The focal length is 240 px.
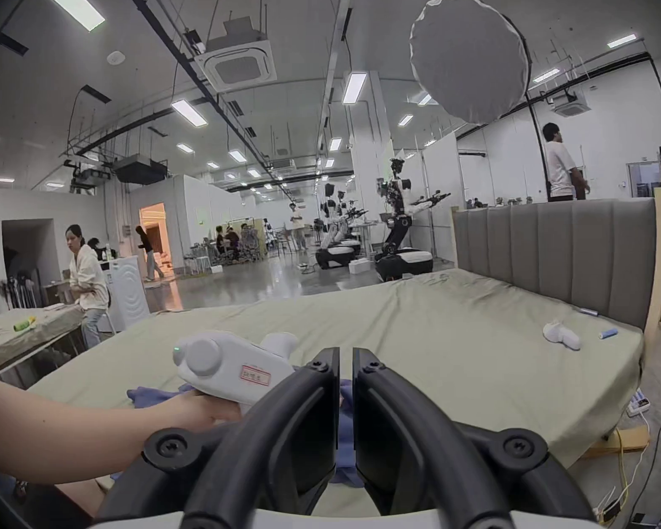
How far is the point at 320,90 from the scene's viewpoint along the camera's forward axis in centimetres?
626.8

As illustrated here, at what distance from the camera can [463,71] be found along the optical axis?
0.925m

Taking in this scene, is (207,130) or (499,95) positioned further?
(207,130)

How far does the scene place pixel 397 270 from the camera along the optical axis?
8.914 ft

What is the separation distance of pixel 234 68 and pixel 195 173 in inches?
260.24

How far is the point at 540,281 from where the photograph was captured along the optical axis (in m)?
0.677

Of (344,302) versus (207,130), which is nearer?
(344,302)

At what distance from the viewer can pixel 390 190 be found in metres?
2.777

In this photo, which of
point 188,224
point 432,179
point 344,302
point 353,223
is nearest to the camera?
point 344,302

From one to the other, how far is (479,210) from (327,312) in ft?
2.900

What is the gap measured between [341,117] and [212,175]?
16.843 ft

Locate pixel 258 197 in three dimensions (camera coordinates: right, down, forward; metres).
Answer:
(-2.559, -2.357, 8.048)

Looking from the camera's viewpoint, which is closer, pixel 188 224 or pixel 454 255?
pixel 454 255

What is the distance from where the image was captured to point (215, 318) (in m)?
1.085

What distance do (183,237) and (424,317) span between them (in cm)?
774.5

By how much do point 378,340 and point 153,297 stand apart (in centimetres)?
500.9

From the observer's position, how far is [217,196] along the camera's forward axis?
7.817 metres

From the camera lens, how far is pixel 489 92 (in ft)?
2.924

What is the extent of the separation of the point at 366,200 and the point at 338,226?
2.400 meters

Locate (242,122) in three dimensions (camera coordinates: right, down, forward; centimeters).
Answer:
(-330.0, -510.3, 734.6)

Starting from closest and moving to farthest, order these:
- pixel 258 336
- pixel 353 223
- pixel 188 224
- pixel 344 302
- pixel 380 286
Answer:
pixel 258 336
pixel 344 302
pixel 380 286
pixel 353 223
pixel 188 224

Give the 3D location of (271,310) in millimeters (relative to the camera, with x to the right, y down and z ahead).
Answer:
(-286, 223, 1119)

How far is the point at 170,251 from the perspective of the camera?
6.673m
